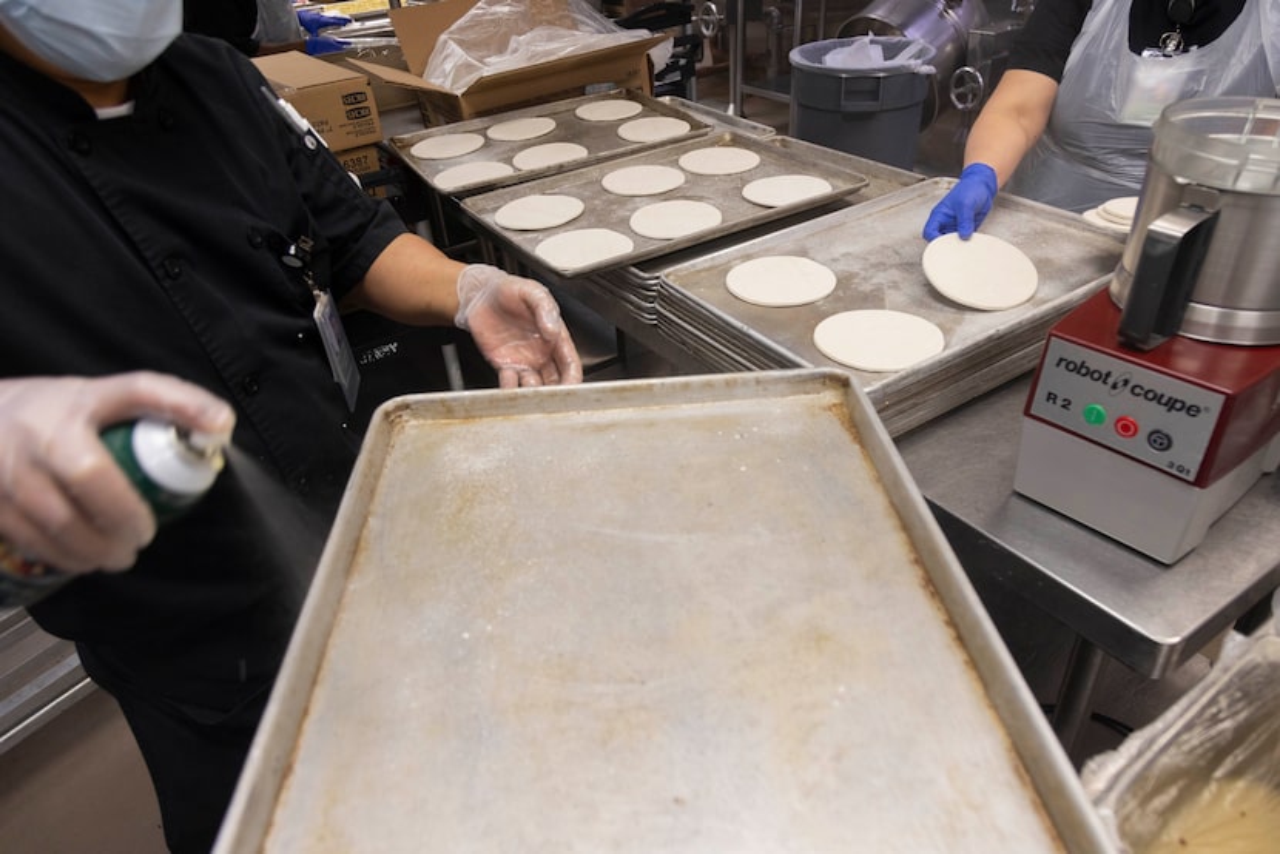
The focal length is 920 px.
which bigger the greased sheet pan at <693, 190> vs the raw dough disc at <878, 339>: the greased sheet pan
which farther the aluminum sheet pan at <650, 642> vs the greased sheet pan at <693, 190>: the greased sheet pan
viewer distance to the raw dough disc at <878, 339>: 102.5 cm
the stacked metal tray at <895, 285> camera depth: 113.6 cm
